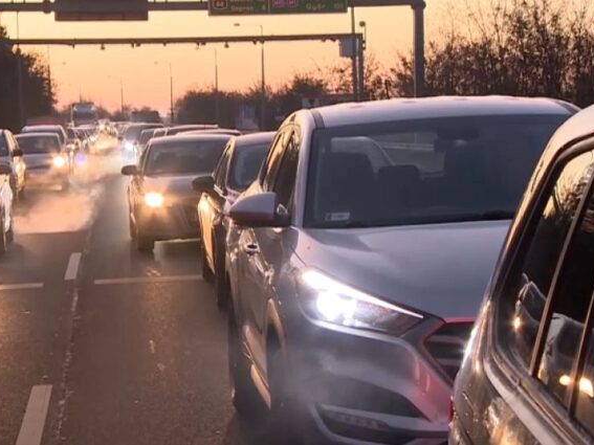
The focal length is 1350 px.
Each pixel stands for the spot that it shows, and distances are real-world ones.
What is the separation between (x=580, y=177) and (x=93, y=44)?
170ft

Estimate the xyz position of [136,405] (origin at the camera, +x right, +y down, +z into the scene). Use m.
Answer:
(-0.95, 1.09, 7.94)

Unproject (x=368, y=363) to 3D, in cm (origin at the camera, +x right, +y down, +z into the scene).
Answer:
(27, 54, 518)

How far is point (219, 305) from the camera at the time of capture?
39.1ft

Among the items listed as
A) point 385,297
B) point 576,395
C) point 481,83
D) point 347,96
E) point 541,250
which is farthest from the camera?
point 347,96

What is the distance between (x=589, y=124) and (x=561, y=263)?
294mm

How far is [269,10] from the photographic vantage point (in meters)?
40.5

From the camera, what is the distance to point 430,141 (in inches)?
279

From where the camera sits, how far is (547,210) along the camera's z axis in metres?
3.07

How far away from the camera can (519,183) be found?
22.3 feet

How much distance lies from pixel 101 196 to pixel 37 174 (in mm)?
4290

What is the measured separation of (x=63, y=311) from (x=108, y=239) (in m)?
7.59

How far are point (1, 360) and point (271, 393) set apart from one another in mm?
4173

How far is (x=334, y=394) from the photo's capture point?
5266mm

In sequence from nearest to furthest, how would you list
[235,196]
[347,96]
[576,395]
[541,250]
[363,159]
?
1. [576,395]
2. [541,250]
3. [363,159]
4. [235,196]
5. [347,96]

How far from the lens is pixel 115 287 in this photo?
45.0 feet

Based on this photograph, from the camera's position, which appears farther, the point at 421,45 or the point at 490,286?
the point at 421,45

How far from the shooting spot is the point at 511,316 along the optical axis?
3172 mm

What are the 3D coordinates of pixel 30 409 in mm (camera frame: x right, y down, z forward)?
(-1570, 1107, 7896)

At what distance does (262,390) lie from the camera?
21.1 feet

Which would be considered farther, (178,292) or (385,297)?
(178,292)

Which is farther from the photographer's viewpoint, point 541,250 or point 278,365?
point 278,365

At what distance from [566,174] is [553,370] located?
0.50 meters
